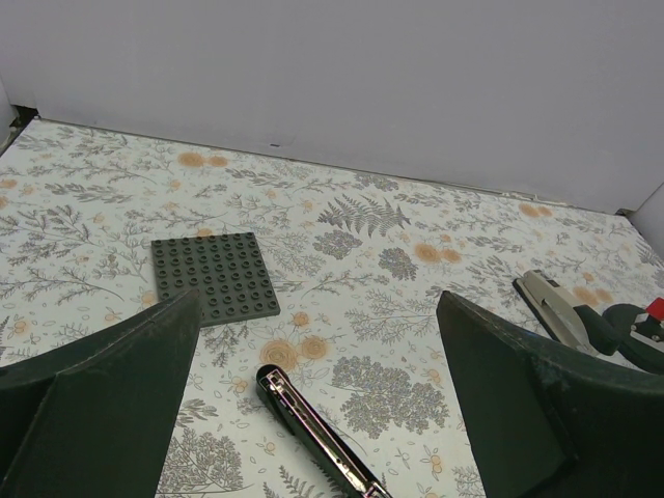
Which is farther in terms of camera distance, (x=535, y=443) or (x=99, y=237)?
(x=99, y=237)

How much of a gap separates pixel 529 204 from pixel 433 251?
301 millimetres

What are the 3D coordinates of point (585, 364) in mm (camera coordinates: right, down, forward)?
(53, 23, 82)

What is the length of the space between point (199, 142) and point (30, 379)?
26.22 inches

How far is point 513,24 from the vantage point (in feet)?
1.924

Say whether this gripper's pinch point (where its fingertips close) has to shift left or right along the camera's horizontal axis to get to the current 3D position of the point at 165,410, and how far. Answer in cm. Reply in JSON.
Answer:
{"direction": "left", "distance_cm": 4.5}

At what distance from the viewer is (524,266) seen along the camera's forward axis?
644 millimetres

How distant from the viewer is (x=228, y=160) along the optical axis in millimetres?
649

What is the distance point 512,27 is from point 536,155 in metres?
0.250

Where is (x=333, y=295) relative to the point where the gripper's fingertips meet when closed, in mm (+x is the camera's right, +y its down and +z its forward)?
(13, 35, 359)

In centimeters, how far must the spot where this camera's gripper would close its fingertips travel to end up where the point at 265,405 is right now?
28.1

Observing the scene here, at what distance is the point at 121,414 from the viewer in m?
0.092

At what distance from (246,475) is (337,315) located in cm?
20.0

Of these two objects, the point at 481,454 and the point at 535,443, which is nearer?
the point at 535,443

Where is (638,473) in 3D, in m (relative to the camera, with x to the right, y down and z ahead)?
(0.047, 0.033, 0.060)

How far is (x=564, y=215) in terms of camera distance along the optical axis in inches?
30.86

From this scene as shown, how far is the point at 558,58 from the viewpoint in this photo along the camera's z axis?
627 millimetres

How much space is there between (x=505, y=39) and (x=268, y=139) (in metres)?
0.396

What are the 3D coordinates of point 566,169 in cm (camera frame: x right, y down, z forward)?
(47.0, -16.1, 78.0)

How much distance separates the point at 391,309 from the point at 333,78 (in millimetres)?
364

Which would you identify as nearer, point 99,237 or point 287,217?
point 99,237

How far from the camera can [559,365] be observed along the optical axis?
8.1 cm

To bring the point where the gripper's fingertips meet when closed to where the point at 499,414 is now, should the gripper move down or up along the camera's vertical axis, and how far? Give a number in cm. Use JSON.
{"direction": "down", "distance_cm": 2.2}

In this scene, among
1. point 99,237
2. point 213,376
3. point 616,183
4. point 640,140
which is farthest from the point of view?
point 616,183

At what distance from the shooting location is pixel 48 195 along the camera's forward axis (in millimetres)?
511

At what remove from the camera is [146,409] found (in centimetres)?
10.5

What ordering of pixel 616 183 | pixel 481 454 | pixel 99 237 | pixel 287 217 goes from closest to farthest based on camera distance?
pixel 481 454
pixel 99 237
pixel 287 217
pixel 616 183
